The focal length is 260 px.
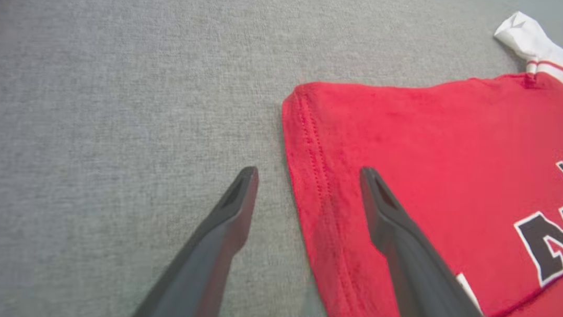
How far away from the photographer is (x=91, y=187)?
0.384 feet

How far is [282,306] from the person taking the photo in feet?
0.38

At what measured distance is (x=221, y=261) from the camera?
0.07 m

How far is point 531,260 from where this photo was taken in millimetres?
144

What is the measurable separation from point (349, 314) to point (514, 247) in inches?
4.77

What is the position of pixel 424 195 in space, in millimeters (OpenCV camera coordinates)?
(88, 23, 149)

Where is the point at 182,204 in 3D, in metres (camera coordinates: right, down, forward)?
(-0.046, 0.022, 0.122)

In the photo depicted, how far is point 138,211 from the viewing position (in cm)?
11.7

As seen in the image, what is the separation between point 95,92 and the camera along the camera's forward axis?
135mm

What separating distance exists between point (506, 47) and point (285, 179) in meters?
0.30

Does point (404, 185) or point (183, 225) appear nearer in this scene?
point (183, 225)

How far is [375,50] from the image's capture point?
193 mm

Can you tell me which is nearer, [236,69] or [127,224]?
[127,224]

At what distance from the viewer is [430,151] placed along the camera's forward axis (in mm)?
163

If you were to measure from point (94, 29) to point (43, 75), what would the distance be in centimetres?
3.9

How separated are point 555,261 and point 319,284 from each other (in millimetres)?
166

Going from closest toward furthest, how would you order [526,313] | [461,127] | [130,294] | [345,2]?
[130,294], [526,313], [461,127], [345,2]

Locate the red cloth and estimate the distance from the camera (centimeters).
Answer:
[437,137], 16.8 centimeters
